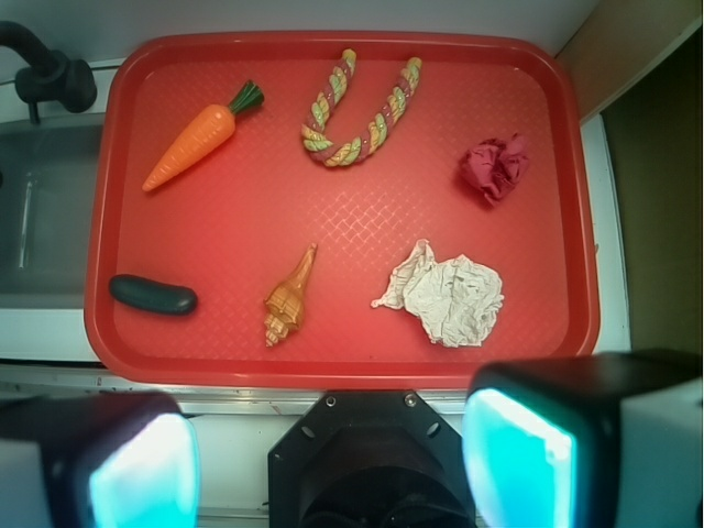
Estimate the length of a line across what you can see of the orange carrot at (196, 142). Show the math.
Actual size: about 12.2 cm
Edges: (148, 191), (256, 84)
Size in pixels = sqrt((256 - 148)^2 + (191 - 84)^2) = 152 px
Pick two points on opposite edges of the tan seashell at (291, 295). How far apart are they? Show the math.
Actual size: about 2.4 cm
Edges: (272, 291), (304, 298)
Size in pixels = sqrt((304 - 272)^2 + (298 - 291)^2) = 33 px
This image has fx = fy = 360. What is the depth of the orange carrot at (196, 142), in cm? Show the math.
Depth = focal length * actual size / size in pixels = 360 * 12.2 / 152 = 28.9 cm
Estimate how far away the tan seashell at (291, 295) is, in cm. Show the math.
Depth = focal length * actual size / size in pixels = 360 * 2.4 / 33 = 26.2 cm
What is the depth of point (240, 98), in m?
0.28
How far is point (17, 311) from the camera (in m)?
0.30
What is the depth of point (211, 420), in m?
0.28
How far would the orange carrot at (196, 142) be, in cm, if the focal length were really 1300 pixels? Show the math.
Depth = focal length * actual size / size in pixels = 1300 * 12.2 / 152 = 104.3 cm
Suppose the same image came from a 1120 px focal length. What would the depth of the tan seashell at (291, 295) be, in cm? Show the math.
Depth = focal length * actual size / size in pixels = 1120 * 2.4 / 33 = 81.5 cm
